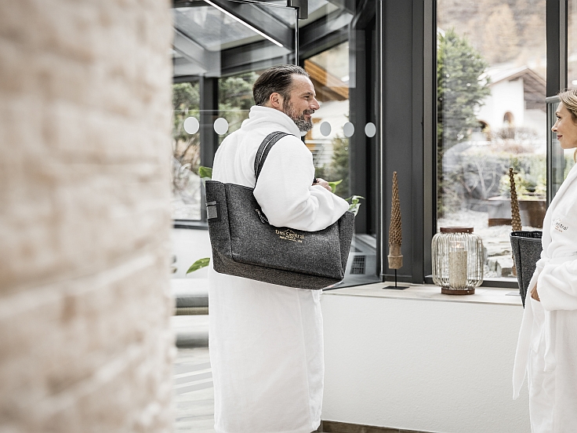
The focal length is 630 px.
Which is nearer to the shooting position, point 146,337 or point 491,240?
point 146,337

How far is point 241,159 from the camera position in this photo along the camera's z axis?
6.50 ft

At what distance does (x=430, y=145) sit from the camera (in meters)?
3.35

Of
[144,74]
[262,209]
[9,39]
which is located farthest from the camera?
[262,209]

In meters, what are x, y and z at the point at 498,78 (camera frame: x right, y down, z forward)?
(1.08, -0.71, 3.25)

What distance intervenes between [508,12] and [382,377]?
6.38ft

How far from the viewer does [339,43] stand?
3.24m

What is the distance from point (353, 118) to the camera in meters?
3.30

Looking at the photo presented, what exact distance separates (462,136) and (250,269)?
1866mm

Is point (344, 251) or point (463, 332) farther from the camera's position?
point (463, 332)

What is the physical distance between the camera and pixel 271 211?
1.87 metres

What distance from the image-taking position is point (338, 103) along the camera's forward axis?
128 inches

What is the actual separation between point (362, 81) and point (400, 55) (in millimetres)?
255

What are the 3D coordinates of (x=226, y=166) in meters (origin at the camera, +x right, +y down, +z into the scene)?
(-0.20, -0.16, 2.03)

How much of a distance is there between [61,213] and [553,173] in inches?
123

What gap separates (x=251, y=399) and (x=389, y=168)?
5.73 ft

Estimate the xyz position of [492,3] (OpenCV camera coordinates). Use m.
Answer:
(1.05, -1.10, 3.26)

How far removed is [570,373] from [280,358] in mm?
954

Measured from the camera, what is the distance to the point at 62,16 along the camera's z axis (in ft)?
0.80

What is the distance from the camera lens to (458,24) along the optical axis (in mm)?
3304

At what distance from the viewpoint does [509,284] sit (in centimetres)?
321

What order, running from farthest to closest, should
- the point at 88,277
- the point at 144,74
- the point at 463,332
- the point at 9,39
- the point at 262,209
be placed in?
the point at 463,332, the point at 262,209, the point at 144,74, the point at 88,277, the point at 9,39

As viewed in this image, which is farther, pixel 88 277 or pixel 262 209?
pixel 262 209
